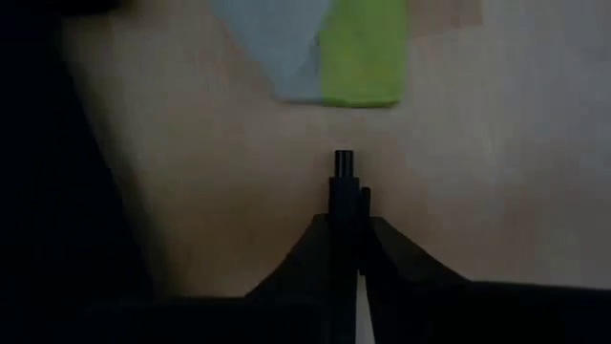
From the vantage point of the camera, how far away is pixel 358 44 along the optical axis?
3.96 inches

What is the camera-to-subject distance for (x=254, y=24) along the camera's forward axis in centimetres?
10.3

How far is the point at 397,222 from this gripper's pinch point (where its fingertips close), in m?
0.021

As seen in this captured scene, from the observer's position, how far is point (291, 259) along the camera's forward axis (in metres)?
0.071

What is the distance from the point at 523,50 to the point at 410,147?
0.148ft

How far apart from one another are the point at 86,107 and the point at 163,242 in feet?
0.185

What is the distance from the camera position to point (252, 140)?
106 millimetres

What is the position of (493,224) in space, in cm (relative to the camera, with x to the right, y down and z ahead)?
(6.0, 1.6, 9.9)

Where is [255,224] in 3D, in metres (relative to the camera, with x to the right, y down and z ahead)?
(-0.018, 0.017, 0.108)

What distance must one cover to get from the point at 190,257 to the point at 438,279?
0.086 metres

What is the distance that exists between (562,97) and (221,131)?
4.32 inches

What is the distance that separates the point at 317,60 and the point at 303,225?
0.182ft

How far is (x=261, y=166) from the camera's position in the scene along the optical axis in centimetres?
10.6

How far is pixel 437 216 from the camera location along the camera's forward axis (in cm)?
10.1

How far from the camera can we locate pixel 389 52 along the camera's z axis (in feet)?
0.327

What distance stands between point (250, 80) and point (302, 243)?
0.058m

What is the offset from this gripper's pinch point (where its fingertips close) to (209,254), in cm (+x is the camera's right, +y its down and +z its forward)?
(-4.6, 1.0, 0.1)

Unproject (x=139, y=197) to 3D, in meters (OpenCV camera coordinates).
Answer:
(-0.061, 0.008, 0.112)

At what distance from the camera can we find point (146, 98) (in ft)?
0.357

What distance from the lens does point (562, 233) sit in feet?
0.318

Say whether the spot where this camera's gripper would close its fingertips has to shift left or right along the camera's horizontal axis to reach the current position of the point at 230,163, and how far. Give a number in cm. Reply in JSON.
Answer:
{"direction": "left", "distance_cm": 3.7}
